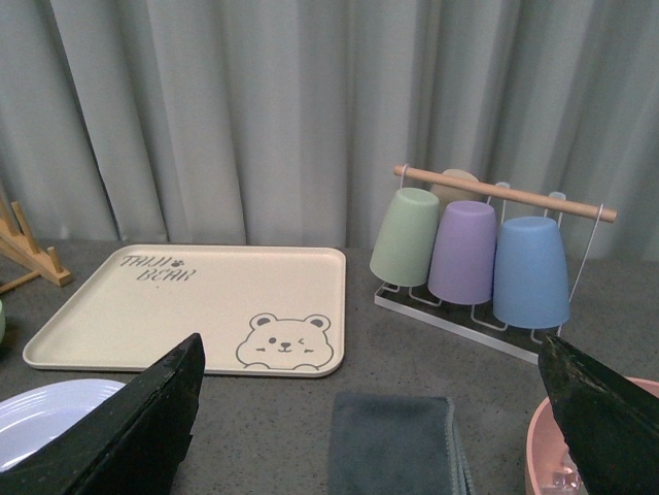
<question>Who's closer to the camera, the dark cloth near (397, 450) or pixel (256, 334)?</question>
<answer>The dark cloth near (397, 450) sits closer.</answer>
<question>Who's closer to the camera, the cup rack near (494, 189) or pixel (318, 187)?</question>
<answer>The cup rack near (494, 189) sits closer.</answer>
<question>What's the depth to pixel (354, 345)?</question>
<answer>Pixel (354, 345) sits about 503 millimeters away.</answer>
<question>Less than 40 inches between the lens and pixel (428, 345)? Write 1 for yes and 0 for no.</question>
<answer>1</answer>
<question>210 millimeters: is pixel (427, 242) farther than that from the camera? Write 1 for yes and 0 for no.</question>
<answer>1</answer>
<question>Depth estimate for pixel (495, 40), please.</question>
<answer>It's about 553 millimeters away.</answer>
